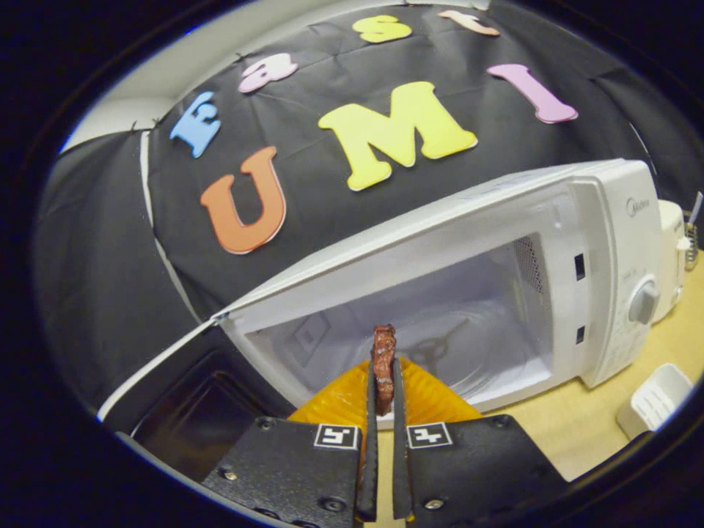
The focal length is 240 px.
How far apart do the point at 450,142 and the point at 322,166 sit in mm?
332

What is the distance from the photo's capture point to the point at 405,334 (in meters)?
0.396

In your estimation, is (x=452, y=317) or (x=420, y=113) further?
(x=420, y=113)

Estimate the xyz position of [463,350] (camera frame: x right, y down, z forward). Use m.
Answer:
(0.153, 0.138, 0.283)

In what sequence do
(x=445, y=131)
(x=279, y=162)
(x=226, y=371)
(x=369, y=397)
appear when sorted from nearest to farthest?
(x=369, y=397), (x=226, y=371), (x=445, y=131), (x=279, y=162)

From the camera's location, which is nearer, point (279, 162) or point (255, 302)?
point (255, 302)

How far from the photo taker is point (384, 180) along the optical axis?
0.537 m

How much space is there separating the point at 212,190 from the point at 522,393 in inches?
33.88

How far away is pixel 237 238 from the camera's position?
62.1cm

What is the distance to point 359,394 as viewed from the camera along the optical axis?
9.6cm

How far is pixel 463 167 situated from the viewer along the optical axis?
480mm

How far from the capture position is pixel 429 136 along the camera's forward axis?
0.483m

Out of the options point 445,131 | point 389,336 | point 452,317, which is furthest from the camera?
point 445,131

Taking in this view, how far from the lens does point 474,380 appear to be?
21.8 cm

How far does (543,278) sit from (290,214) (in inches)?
22.60

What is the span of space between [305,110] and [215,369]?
2.349 ft

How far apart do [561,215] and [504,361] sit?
0.697 feet

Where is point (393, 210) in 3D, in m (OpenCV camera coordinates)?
(0.098, -0.147, 0.547)

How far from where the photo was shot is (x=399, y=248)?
14.6 centimetres

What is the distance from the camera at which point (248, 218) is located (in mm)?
609

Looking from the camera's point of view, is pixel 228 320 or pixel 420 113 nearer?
pixel 228 320

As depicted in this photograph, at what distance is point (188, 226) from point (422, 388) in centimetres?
79.9

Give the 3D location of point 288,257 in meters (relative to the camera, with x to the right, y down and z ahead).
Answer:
(-0.169, -0.021, 0.612)
